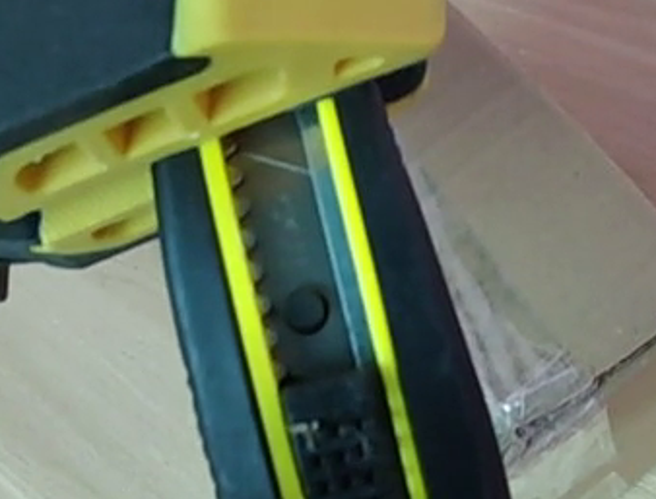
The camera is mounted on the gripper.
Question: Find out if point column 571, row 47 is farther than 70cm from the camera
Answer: no

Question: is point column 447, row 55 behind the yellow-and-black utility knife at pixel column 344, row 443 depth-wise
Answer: yes

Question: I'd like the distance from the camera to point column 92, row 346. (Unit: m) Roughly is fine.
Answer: 0.48

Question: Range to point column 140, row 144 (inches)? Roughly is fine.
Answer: 4

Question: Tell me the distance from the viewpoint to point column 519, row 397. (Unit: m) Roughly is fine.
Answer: 0.20

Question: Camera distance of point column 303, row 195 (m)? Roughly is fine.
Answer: 0.10

